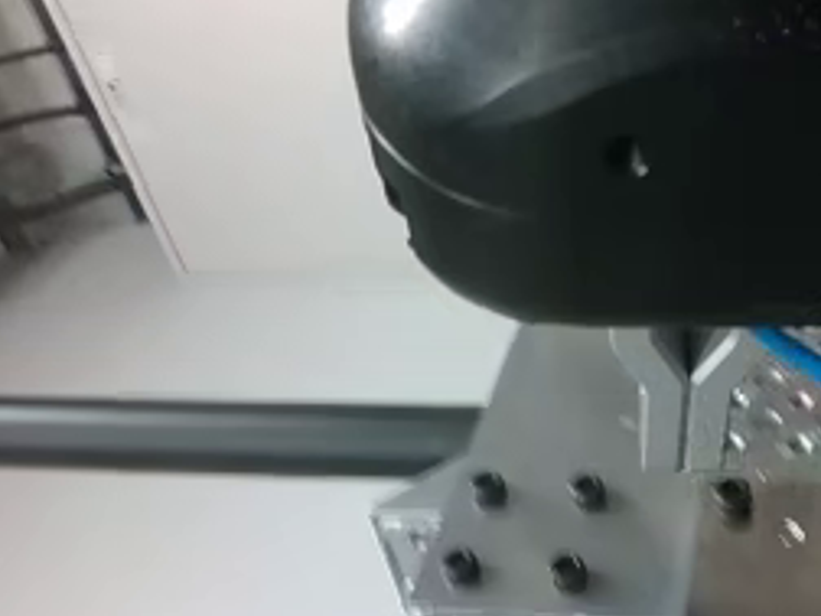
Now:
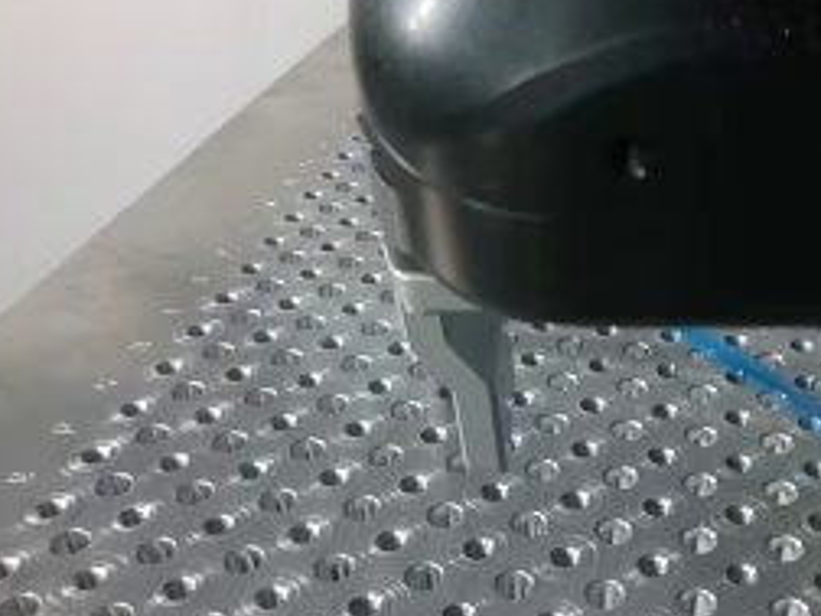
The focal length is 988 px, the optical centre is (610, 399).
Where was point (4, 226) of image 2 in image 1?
[286, 189]
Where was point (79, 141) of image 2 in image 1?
[346, 106]
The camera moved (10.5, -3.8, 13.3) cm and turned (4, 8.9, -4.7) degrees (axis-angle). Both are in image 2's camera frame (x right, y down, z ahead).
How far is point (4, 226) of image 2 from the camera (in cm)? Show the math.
In image 1: (286, 189)
Lens distortion: small
Without the rotation = (286, 189) rotated by (-4, -8.9, 4.7) degrees = (128, 216)
Disparity in x = 128 - 4 = 124 px
Pixels from centre = 128 - 610 = -482 px
Depth = (focal length * move right - pixels from centre * move ahead) / disparity = (988 * 10.5 - (-482) * 13.3) / 124 = (10374 - (-6410.6)) / 124 = 16784.6 / 124 = 135.4 cm
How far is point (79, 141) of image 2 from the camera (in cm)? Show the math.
In image 1: (346, 106)
Lens distortion: small
Without the rotation = (346, 106) rotated by (-4, -8.9, 4.7) degrees = (204, 139)
Disparity in x = 204 - 79 = 125 px
Pixels from centre = 204 - 610 = -406 px
Depth = (focal length * move right - pixels from centre * move ahead) / disparity = (988 * 10.5 - (-406) * 13.3) / 125 = (10374 - (-5399.8)) / 125 = 15773.8 / 125 = 126.2 cm
